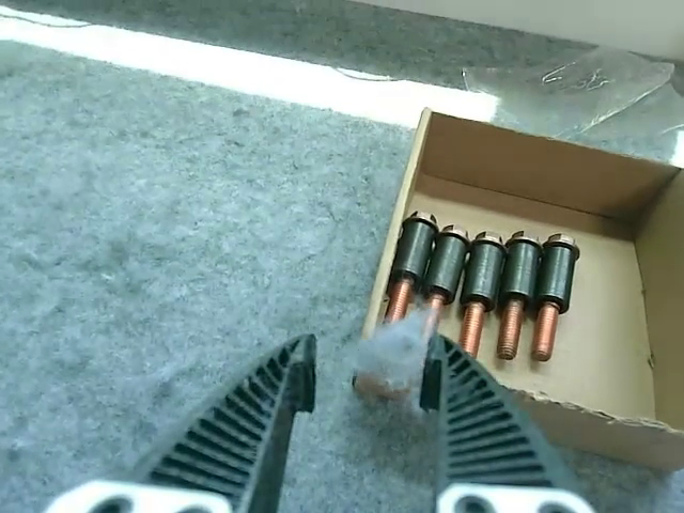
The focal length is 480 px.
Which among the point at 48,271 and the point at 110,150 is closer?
the point at 48,271

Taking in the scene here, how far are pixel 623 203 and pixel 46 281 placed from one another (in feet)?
1.070

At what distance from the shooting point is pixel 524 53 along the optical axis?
0.408m

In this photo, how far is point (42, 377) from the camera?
0.219m

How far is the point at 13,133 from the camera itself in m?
0.304

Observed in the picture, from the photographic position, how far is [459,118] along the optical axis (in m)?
0.273

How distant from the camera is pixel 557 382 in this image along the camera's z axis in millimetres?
239

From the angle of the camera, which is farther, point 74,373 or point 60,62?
point 60,62

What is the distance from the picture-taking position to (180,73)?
1.162 ft

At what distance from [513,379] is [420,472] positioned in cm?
6.6

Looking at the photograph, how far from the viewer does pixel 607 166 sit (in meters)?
0.274

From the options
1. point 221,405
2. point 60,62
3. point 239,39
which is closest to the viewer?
point 221,405

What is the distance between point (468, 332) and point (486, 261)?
1.62 inches

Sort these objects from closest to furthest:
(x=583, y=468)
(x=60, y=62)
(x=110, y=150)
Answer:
1. (x=583, y=468)
2. (x=110, y=150)
3. (x=60, y=62)

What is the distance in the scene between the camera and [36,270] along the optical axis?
9.84 inches

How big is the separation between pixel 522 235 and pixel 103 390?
0.224 metres

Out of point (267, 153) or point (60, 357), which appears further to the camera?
point (267, 153)

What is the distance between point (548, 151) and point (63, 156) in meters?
0.290

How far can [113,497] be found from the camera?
7.0cm

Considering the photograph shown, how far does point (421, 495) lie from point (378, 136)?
0.225 m

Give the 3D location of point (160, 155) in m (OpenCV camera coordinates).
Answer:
(-0.122, -0.064, 0.304)

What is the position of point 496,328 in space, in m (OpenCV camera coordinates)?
(0.074, 0.037, 0.253)

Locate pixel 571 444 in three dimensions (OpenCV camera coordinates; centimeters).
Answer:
(9.8, 8.4, 21.8)
